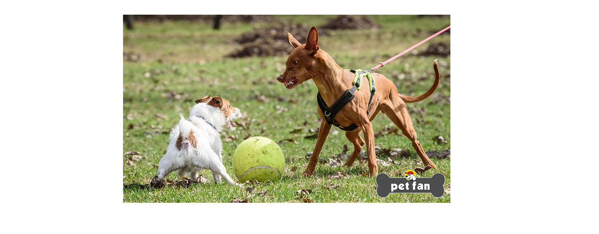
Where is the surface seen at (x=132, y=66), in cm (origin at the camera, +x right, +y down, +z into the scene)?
(-427, -130, 1447)

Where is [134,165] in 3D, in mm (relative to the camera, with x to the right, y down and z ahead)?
(-2186, 641, 7510)

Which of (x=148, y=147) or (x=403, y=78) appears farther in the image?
(x=403, y=78)

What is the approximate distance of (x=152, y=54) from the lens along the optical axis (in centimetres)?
1499

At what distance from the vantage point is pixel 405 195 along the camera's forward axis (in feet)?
19.2

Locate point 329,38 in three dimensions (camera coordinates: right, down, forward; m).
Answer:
(0.80, -2.14, 15.43)

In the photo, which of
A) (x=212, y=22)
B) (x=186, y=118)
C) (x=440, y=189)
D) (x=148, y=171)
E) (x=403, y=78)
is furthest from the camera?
(x=212, y=22)

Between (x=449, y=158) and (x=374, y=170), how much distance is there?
1749 mm

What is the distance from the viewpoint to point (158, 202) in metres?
5.83

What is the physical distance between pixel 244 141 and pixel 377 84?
1.65 m

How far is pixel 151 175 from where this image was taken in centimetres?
691

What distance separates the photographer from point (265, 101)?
11765 mm

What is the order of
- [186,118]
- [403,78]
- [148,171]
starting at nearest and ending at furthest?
1. [148,171]
2. [186,118]
3. [403,78]

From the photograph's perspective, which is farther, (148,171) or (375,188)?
(148,171)

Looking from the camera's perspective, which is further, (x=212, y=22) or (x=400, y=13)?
(x=212, y=22)

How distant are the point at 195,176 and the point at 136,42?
10242 mm

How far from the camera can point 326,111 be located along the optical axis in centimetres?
616

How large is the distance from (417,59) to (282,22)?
4.39 meters

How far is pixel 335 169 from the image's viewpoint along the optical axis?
6900 mm

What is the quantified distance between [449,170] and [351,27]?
9.48m

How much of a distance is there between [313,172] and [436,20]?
433 inches

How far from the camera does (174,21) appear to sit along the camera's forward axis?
1682cm

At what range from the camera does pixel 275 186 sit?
6.01m
